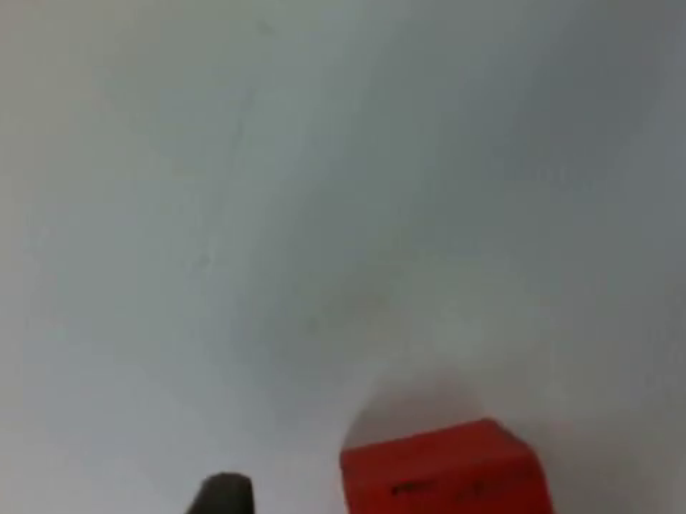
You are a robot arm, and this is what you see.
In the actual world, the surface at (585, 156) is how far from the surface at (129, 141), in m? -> about 0.135 meters
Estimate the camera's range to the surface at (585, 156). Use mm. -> about 264 millimeters
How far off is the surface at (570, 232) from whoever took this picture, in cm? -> about 26.2 centimeters
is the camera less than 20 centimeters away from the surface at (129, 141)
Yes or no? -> no
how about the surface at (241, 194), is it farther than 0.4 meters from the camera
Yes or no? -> no
